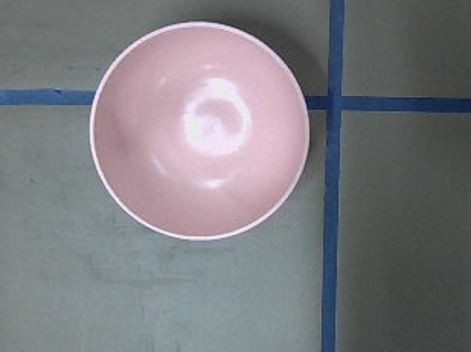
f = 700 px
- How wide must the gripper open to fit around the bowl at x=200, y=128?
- ~135 millimeters
